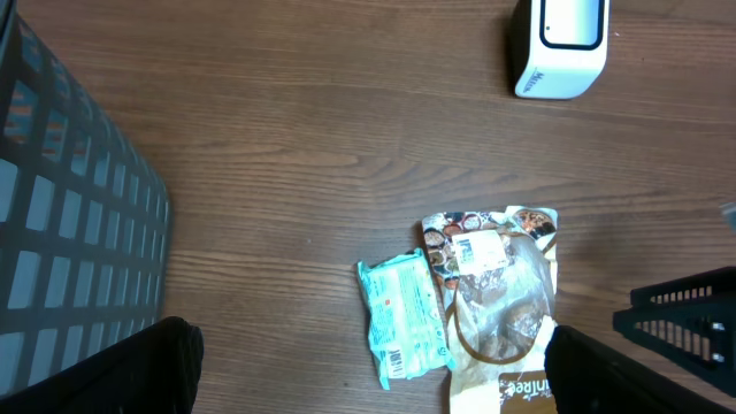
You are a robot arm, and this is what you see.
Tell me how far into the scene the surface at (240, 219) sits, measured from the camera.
15.7 inches
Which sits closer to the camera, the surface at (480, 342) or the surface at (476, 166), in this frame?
The surface at (480, 342)
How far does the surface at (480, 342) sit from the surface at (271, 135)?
12.3 inches
